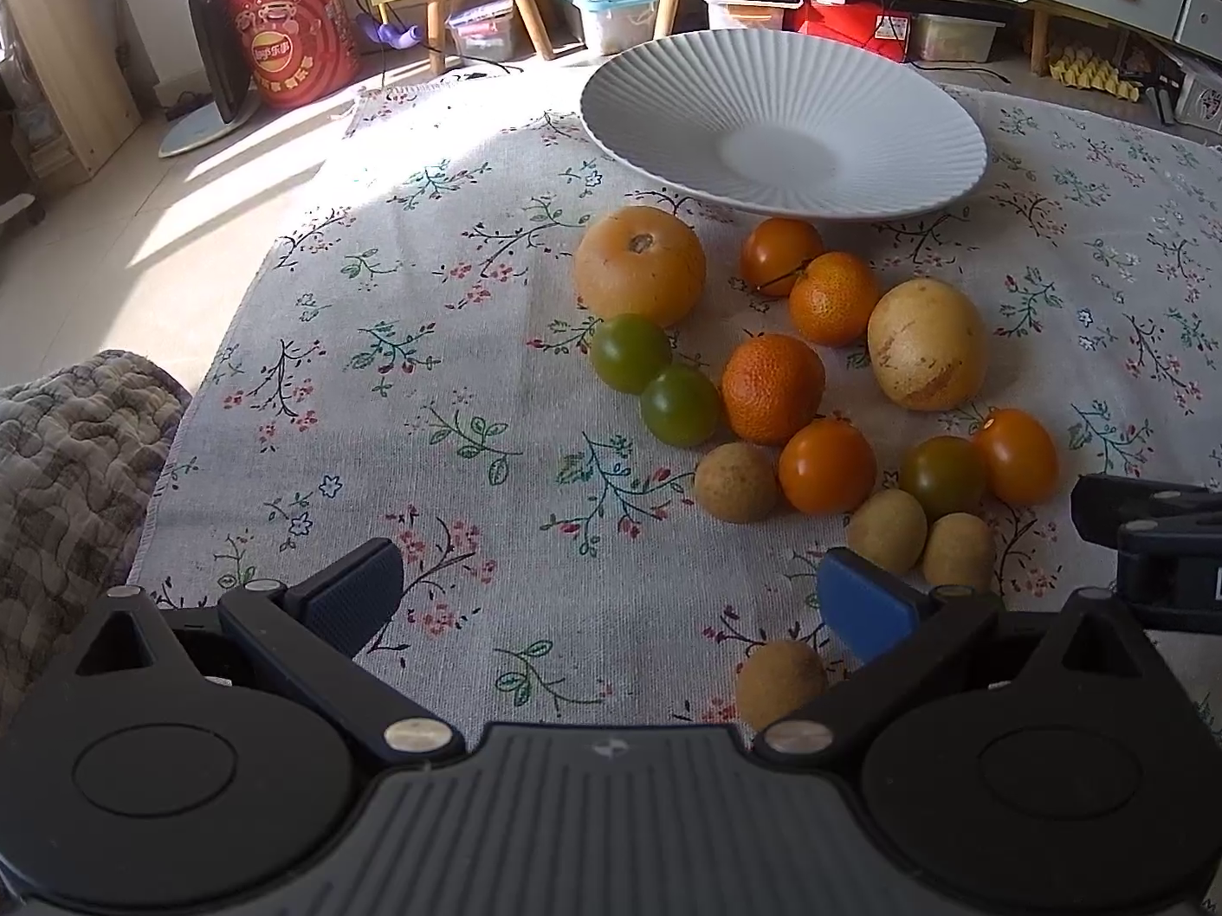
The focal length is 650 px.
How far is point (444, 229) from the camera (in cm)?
30.0
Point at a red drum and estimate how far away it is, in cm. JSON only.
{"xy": [297, 34], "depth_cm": 103.7}
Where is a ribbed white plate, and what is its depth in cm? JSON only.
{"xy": [890, 94], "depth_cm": 32.0}
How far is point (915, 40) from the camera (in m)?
1.06
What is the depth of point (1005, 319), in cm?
24.3
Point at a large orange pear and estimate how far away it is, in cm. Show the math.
Location: (641, 265)
Edges: (575, 254), (706, 274)
Apparent span = √((706 - 575)² + (274 - 254)²) = 133 px
Physical span ≈ 5.0 cm
Depth = focal length × physical span / apparent span = 650 × 5.0 / 133 = 24.4 cm
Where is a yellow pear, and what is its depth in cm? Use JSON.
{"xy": [927, 343], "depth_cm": 20.0}
